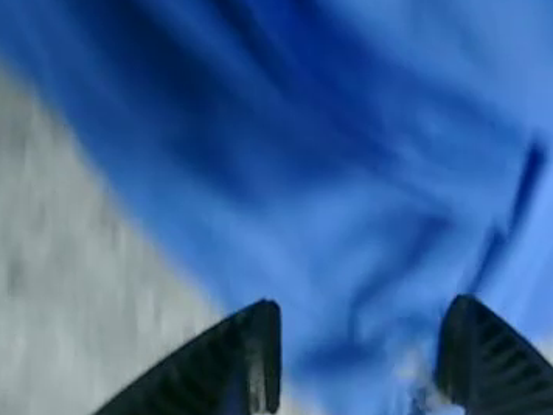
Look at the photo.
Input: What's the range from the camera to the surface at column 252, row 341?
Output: Estimated at 11.8 cm.
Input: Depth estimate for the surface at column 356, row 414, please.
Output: The depth is 18.0 cm.
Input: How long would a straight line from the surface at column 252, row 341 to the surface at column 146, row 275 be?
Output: My estimate is 7.2 cm.
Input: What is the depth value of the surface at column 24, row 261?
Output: I'd say 18.6 cm.
